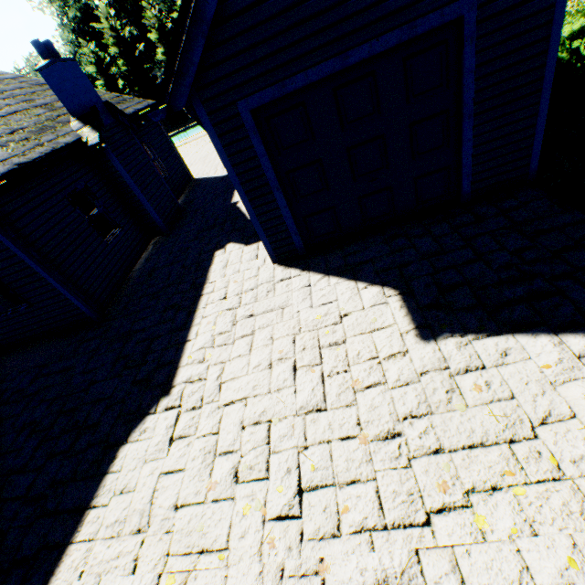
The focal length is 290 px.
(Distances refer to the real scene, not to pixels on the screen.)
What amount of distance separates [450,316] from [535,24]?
4.19 meters

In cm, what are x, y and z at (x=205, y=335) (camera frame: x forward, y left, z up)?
(552, 165, -82)

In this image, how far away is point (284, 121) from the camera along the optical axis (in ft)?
15.6

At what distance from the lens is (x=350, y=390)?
146 inches

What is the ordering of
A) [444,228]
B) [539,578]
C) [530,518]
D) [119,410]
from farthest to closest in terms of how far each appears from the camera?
[444,228]
[119,410]
[530,518]
[539,578]

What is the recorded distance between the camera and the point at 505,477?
260cm

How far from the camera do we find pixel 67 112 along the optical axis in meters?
9.20

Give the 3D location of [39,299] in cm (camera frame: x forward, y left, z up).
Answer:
(698, 603, -16)

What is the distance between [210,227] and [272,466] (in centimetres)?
771

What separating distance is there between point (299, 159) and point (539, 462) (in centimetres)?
505

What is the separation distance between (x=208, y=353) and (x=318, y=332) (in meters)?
1.99

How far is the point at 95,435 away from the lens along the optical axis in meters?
4.68

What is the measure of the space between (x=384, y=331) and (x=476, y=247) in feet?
7.12

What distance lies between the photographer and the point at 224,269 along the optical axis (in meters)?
7.12

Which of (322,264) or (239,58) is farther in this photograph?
(322,264)

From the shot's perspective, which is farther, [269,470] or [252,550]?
[269,470]

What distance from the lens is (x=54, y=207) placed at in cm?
715

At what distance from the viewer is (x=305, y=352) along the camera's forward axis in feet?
14.4

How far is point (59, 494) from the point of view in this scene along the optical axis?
13.5 ft

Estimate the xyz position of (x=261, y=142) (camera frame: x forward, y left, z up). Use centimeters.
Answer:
(488, 51, 251)

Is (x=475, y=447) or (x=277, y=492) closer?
(x=475, y=447)

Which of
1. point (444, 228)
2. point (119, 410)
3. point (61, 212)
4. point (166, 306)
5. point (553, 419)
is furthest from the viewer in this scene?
point (61, 212)

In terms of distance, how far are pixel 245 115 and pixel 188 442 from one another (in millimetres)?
4935
